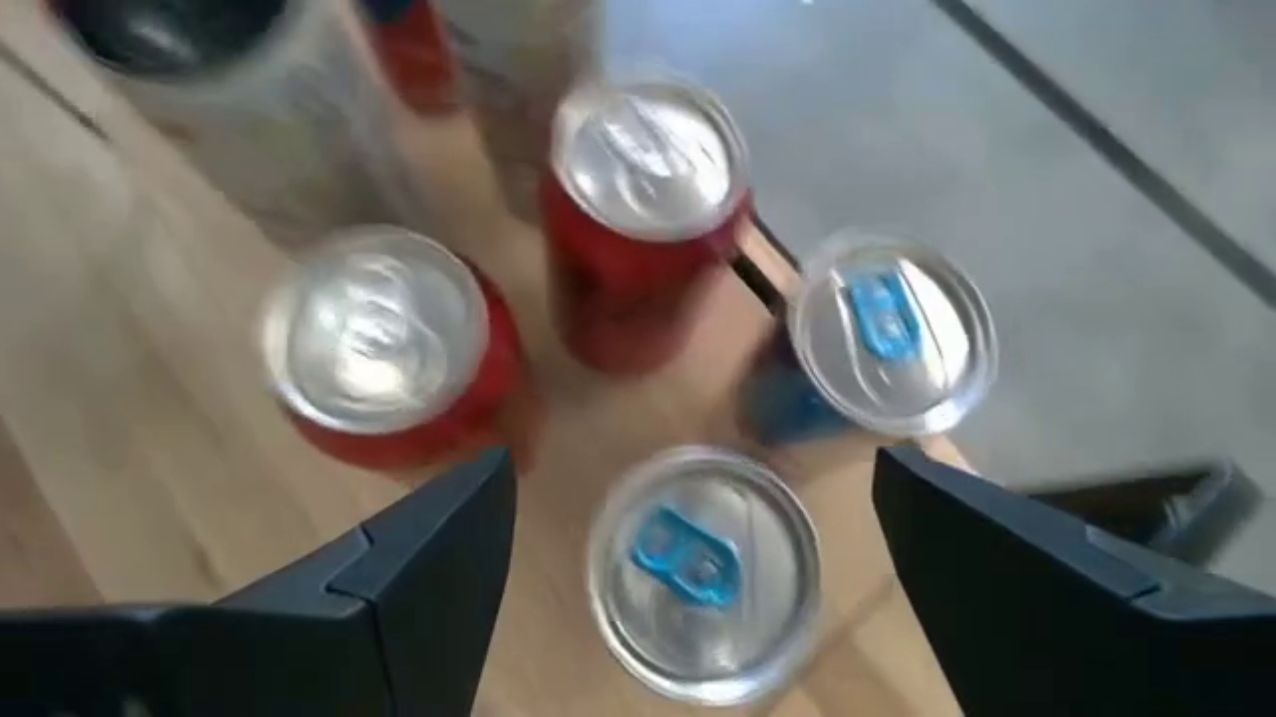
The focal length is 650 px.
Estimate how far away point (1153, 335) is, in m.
1.331
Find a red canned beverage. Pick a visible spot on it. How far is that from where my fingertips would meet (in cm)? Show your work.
Where the fingertips would meet: pixel (711, 471), depth ≈ 10.9 cm
Red canned beverage: pixel (395, 361), depth ≈ 16.1 cm
Ahead = object depth - fingertip depth = 16.1 - 10.9 = 5.2 cm
Right of the fingertips ≈ -7.3 cm
Down from the fingertips ≈ -1.8 cm
Distance = √(ahead² + right² + down²) = √(5.2² + (-7.3)² + (-1.8)²) = 9.1 cm
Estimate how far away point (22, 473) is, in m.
0.304
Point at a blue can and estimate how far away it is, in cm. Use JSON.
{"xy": [874, 359], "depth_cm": 15.5}
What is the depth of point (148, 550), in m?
0.298
